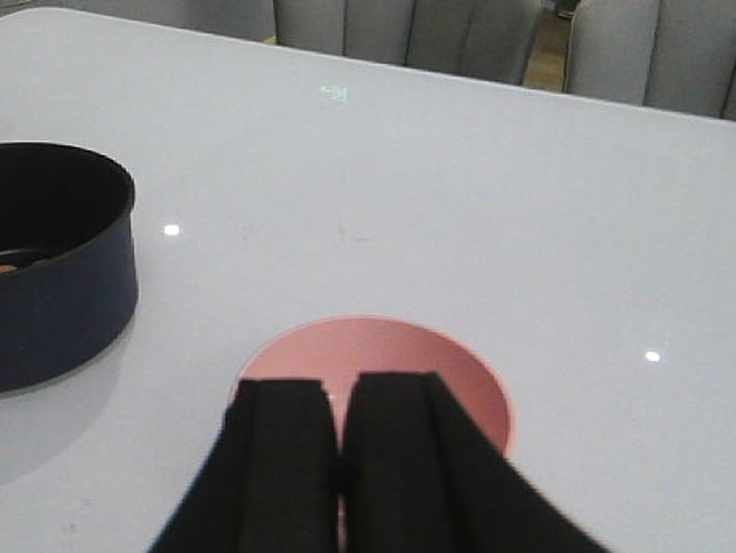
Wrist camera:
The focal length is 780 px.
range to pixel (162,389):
18.2 in.
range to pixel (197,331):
19.9 in.
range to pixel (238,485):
3.4 in.
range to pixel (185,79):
34.7 in.
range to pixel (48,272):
16.2 in.
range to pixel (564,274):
23.1 in.
